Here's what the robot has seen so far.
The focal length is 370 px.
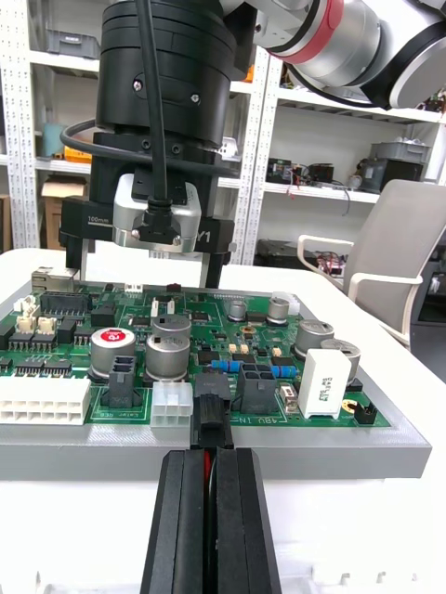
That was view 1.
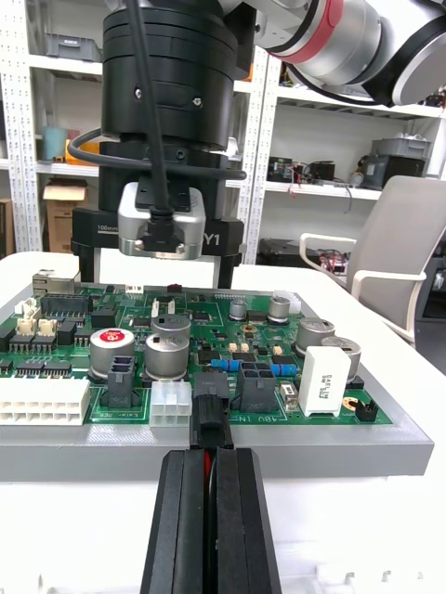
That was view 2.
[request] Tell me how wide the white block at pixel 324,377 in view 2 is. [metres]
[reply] about 0.017 meters
